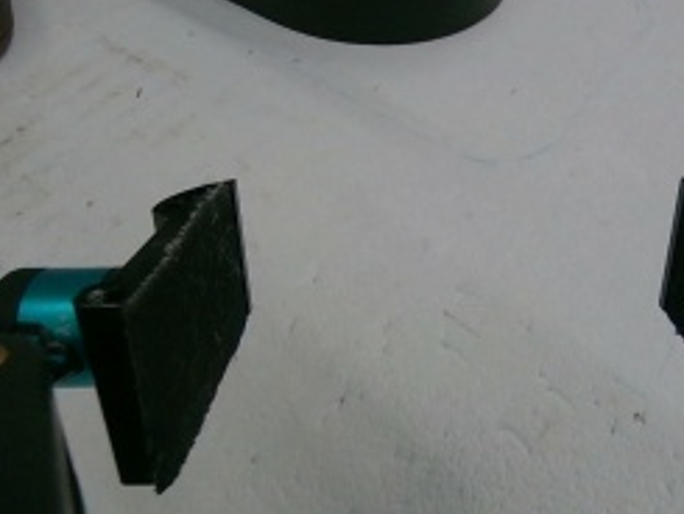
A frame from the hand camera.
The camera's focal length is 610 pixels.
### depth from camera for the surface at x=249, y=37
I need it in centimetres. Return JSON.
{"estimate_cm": 27.4}

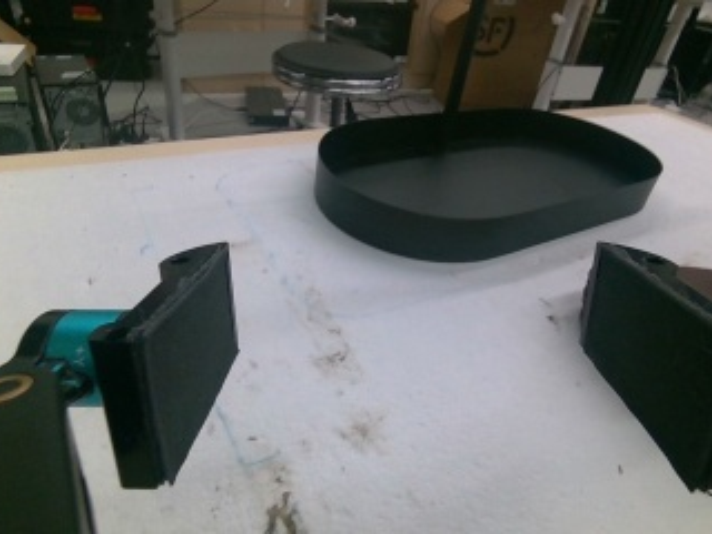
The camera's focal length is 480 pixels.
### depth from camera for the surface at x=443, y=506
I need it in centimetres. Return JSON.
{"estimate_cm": 16.2}

